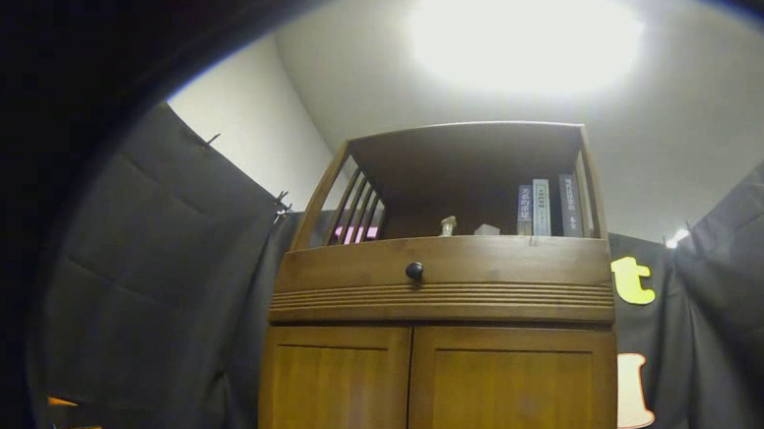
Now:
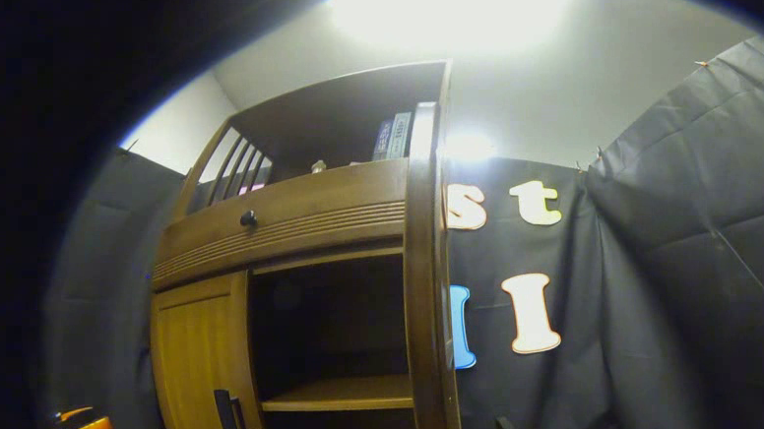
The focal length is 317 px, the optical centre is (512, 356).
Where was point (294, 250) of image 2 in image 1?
[474, 317]
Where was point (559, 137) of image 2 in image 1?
[646, 211]
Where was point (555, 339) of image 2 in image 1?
[649, 417]
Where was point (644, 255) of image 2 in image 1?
[737, 336]
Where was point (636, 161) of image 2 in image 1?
[729, 241]
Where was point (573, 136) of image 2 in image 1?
[653, 206]
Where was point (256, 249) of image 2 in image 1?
[423, 307]
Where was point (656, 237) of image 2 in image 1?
[749, 320]
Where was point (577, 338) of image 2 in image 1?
[666, 416]
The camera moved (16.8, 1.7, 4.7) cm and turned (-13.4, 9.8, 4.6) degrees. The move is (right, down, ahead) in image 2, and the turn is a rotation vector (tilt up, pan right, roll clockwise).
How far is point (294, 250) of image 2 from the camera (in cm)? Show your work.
In image 1: (474, 317)
Lens distortion: too large to triangulate
Depth ~ 33.7 cm
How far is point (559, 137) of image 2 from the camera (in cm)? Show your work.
In image 1: (646, 211)
Lens distortion: too large to triangulate
Depth ~ 128.5 cm
